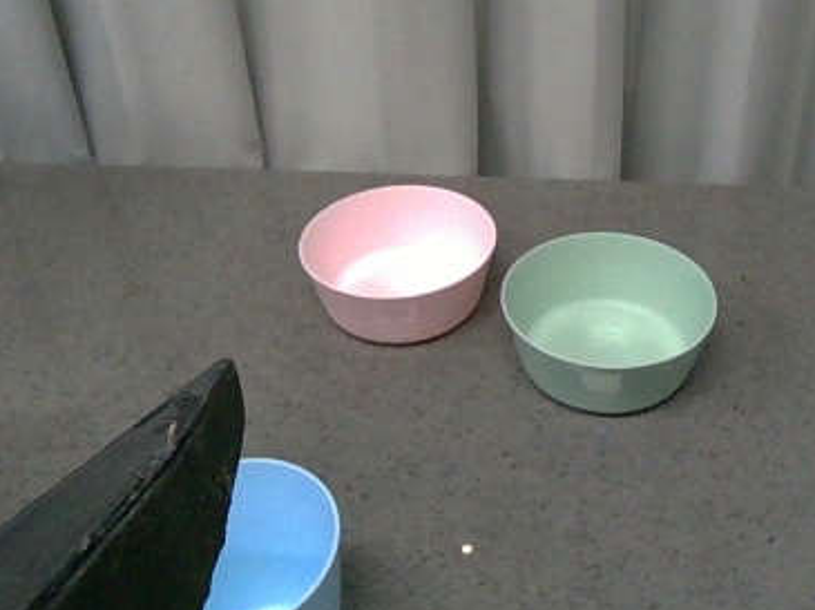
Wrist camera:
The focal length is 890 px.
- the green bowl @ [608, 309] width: 11 cm
